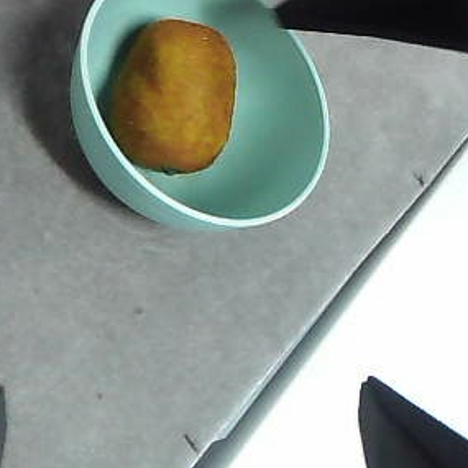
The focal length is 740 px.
[INFO] the yellowish fruit width: 6 centimetres.
[INFO] lens-to-yellowish fruit distance: 32 centimetres.
